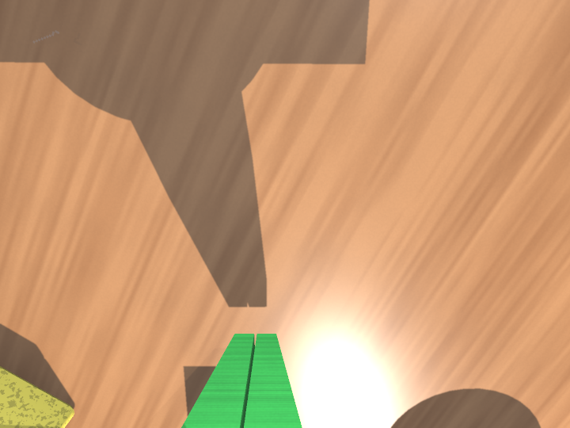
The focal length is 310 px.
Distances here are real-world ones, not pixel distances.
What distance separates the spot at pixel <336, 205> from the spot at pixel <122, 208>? roughly 8.3cm
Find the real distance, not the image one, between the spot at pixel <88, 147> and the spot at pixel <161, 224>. roughly 3.8cm
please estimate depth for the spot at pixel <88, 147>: roughly 11.3cm
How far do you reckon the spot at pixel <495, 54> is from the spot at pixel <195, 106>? roughly 10.6cm
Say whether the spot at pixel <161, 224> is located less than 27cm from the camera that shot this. yes
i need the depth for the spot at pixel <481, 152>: roughly 11.5cm
